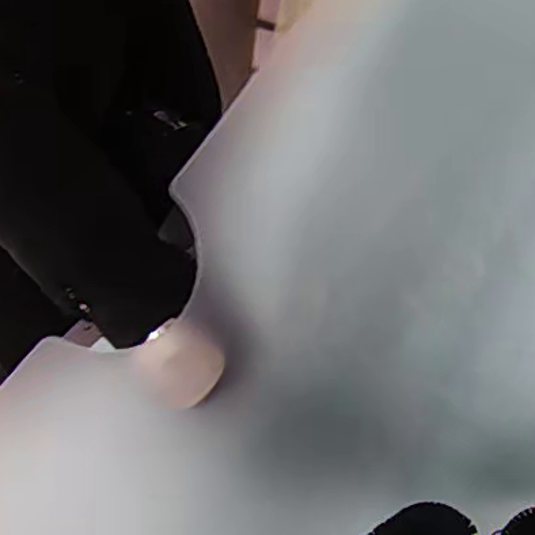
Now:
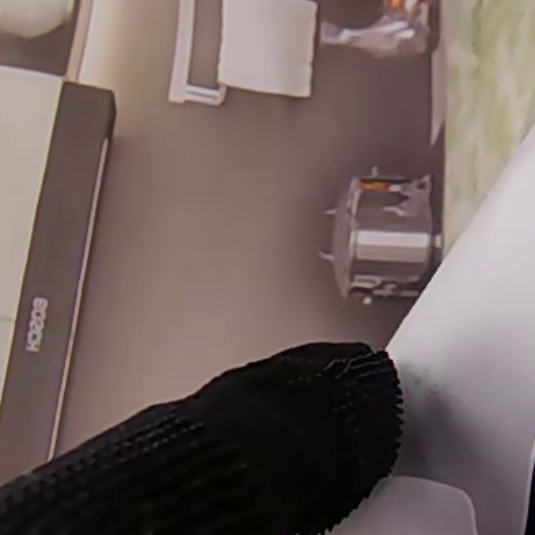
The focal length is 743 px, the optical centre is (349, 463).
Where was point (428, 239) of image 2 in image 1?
hidden
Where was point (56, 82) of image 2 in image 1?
out of view
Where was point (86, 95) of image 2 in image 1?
out of view
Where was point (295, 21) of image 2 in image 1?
hidden
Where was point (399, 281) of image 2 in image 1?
hidden
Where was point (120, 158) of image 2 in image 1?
out of view
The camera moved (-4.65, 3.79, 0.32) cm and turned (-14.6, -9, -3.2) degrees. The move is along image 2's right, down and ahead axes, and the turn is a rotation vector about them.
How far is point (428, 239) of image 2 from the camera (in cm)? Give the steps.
Same point in image 1: hidden, so can't triangulate
Estimated depth ≈ 65.9 cm
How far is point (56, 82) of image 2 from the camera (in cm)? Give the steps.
Same point in image 1: out of view, so can't triangulate
Estimated depth ≈ 64.8 cm
